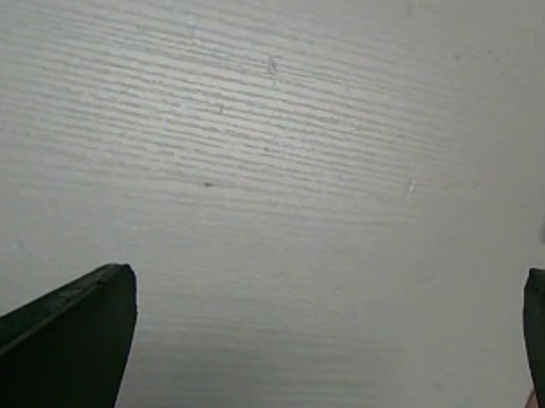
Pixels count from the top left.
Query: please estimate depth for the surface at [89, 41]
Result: 25.7 cm
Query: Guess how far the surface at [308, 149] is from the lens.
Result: 27.3 cm
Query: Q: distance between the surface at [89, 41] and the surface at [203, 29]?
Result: 4.1 cm
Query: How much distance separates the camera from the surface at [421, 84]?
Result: 28.3 cm
